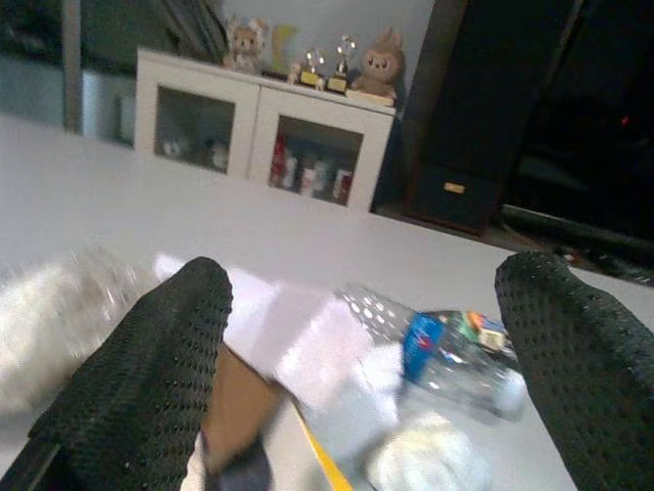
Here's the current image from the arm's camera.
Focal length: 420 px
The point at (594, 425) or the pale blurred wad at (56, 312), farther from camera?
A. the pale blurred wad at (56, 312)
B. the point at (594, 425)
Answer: A
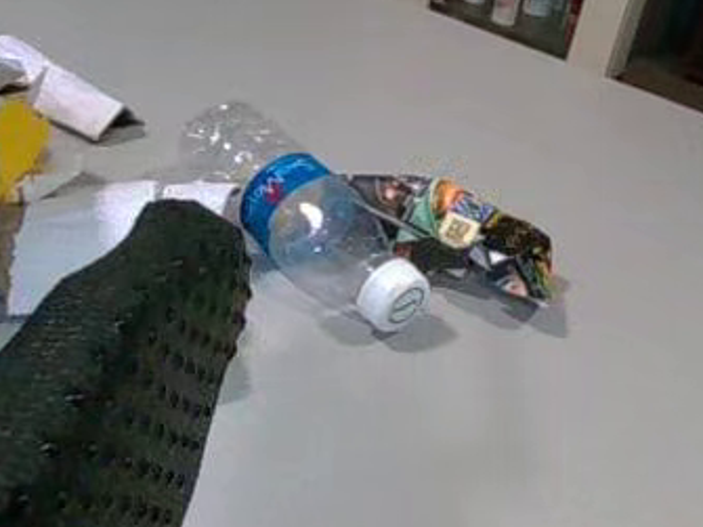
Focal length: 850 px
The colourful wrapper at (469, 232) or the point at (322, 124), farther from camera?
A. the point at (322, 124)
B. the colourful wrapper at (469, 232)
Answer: A
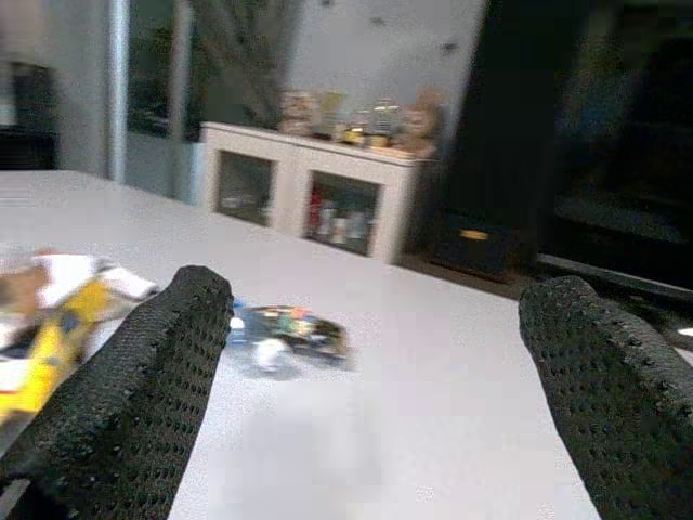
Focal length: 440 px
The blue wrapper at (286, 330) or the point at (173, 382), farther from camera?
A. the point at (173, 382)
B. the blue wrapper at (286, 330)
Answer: B
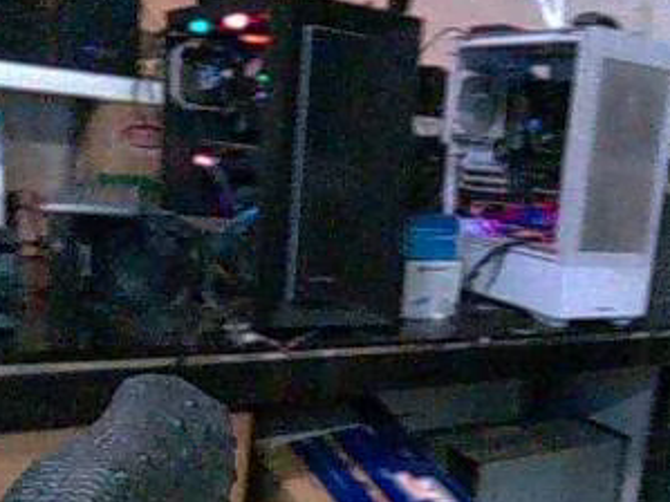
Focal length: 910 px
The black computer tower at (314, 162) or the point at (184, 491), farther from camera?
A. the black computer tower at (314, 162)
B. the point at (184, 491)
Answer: A
